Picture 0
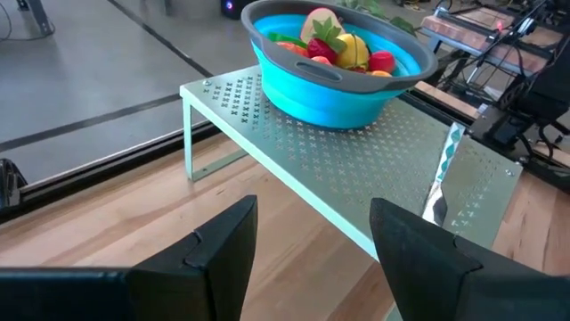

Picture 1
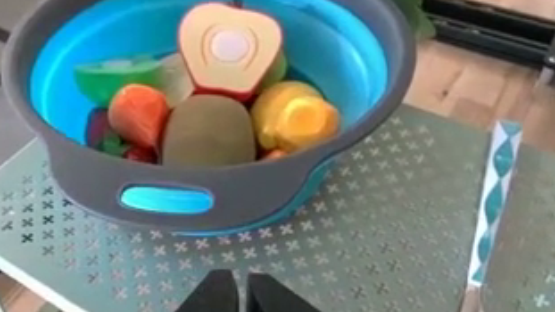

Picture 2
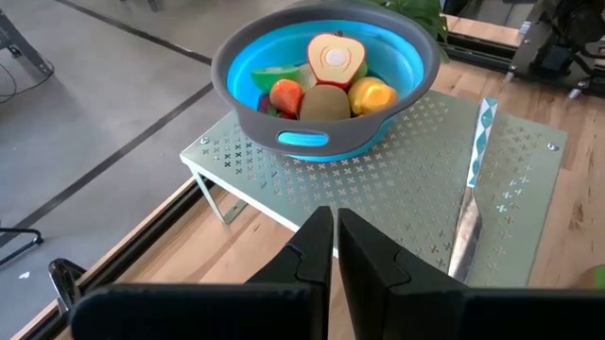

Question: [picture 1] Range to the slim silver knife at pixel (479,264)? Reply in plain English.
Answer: Depth: 0.288 m.

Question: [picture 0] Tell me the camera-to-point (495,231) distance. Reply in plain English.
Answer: It's 0.239 m away.

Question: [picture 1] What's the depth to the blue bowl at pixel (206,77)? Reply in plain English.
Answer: That's 0.305 m.

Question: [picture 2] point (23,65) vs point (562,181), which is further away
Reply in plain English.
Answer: I'd go with point (23,65).

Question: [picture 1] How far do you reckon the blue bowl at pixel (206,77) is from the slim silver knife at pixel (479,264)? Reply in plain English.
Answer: They're about 0.162 m apart.

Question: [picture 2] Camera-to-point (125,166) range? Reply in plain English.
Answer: It's 1.697 m away.

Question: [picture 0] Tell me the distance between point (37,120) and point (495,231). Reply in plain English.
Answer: Around 2.131 m.

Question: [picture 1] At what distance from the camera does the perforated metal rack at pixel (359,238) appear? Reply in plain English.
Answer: The depth is 0.303 m.

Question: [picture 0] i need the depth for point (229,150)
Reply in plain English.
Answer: Somewhere near 0.478 m.

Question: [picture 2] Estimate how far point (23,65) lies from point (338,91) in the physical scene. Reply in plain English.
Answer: Estimated: 3.315 m.

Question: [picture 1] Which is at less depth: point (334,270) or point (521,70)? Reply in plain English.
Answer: Looks like point (334,270).

